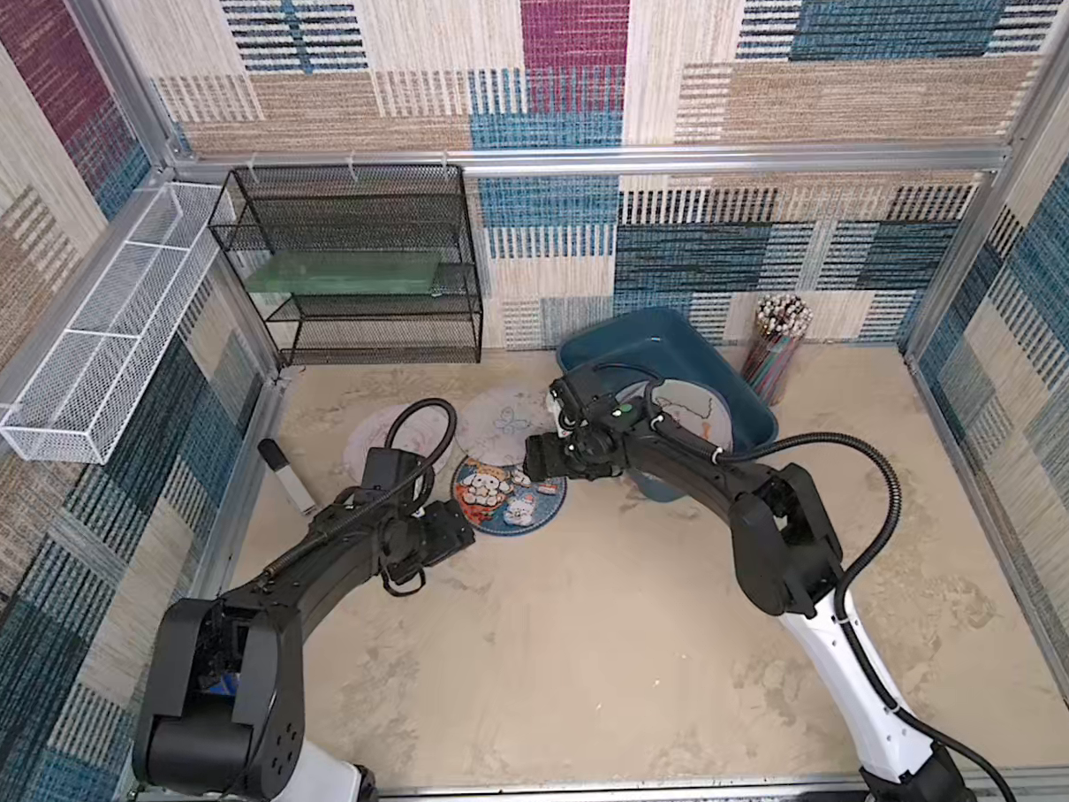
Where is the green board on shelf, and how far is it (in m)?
(289, 273), 1.002 m
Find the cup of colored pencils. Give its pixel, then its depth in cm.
(783, 318), 102.7 cm
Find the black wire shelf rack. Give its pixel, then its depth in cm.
(350, 269), 102.7 cm
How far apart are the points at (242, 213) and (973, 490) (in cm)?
120.6
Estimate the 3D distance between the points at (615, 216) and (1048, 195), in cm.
60.0
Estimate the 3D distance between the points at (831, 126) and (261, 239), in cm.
86.1
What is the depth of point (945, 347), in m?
1.18
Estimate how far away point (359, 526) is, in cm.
64.2
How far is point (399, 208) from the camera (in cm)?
104.4
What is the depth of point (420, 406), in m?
0.84
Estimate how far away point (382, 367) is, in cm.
121.2
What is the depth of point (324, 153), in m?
0.95
